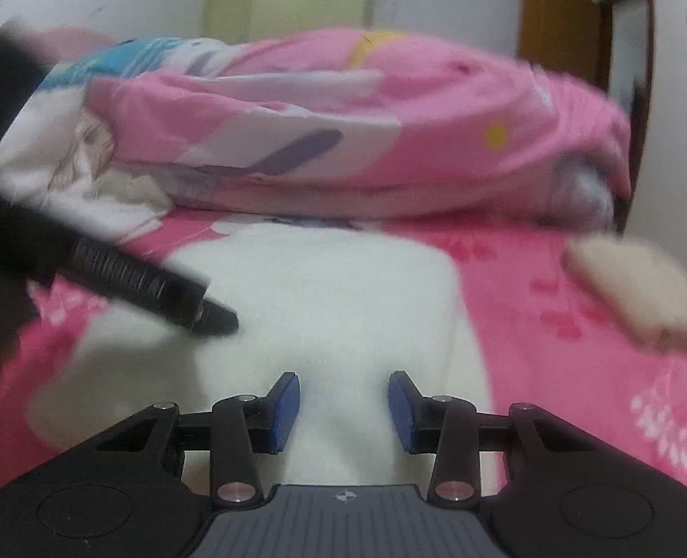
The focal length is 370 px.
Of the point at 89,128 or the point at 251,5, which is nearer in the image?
the point at 89,128

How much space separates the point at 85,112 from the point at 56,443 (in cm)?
67.4

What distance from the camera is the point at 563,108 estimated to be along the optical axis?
607 mm

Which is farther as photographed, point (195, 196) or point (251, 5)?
point (251, 5)

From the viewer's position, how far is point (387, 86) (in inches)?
20.20

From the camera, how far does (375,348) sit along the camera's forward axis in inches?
6.13

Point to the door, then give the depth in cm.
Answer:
(565, 37), 171.9 cm

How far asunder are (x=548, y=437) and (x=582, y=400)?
200 mm

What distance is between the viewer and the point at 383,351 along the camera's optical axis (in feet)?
0.507

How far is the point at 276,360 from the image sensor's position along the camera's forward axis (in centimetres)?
14.7

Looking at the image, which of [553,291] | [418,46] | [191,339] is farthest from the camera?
[418,46]

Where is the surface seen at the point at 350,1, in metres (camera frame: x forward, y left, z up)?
(1.761, -0.036, 1.640)

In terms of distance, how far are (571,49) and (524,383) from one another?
8.513 feet

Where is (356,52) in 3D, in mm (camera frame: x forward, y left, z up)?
(539, -20, 376)

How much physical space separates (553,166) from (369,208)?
1.252 ft

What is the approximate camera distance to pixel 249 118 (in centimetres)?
44.5

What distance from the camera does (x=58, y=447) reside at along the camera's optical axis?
10.3 cm

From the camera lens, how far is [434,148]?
0.486m
